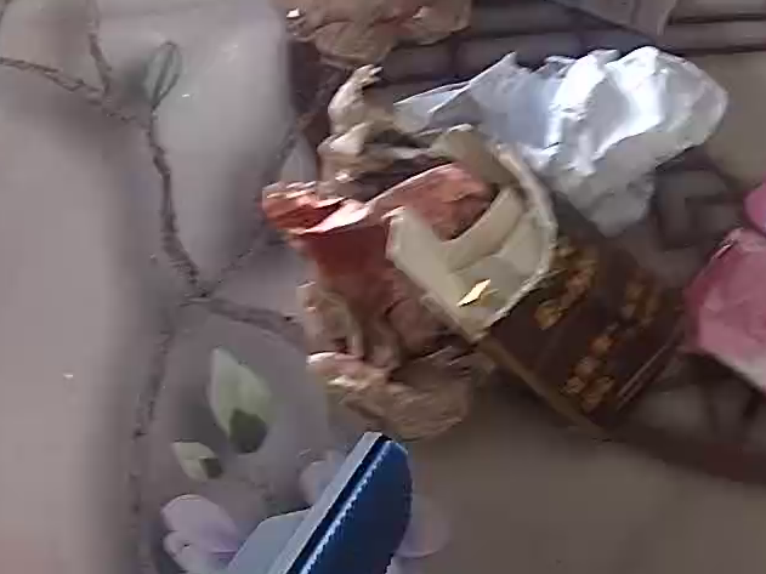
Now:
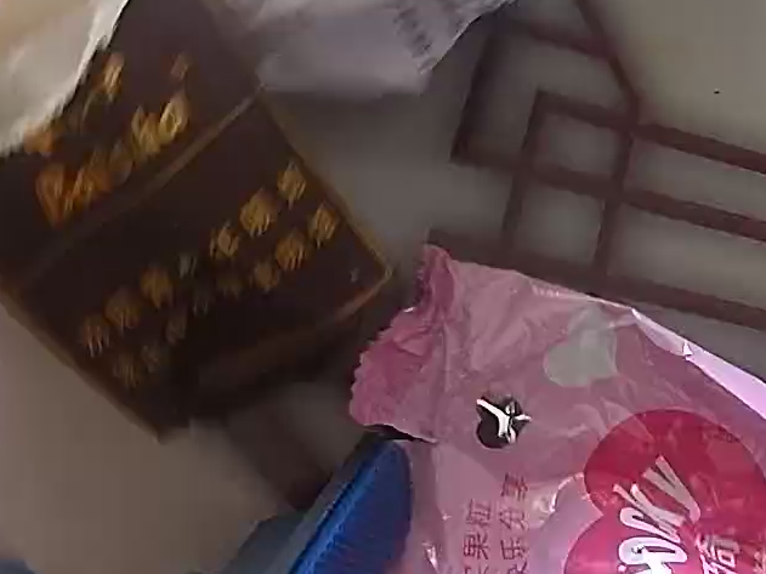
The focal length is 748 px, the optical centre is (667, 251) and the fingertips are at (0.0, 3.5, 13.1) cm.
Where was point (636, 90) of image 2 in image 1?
[730, 177]
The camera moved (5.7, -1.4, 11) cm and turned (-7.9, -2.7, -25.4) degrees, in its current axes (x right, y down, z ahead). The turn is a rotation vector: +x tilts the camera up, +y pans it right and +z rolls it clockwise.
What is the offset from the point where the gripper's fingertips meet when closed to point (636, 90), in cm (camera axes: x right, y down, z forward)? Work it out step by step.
Match in image 1: (730, 177)
Lens distortion: small
With the camera's turn undone = (730, 177) rotated by (7.9, 2.7, 25.4) degrees = (816, 117)
Disparity in x = 816 − 636 = 180 px
Pixels from centre = 816 − 667 = 149 px
Depth = (focal length × move right − pixels from centre × move ahead) ÷ disparity = (748 × 5.7 − 149 × 11) ÷ 180 = (4263.6 − 1639) ÷ 180 = 2624.6 ÷ 180 = 14.6 cm
Right of the camera = (x − centre x) × depth ÷ focal length = (636 − 667) × 14.6 ÷ 748 = -0.6 cm
Down from the camera = (y − centre y) × depth ÷ focal length = (90 − 251) × 14.6 ÷ 748 = -3.1 cm
From the fingertips = (right, down, depth) − fingertips = (-0.6, -3.1, 14.6) − (0.0, 3.5, 13.1) = (-0.6, -6.6, 1.5) cm
If I closed now, would that point be between the fingertips? no
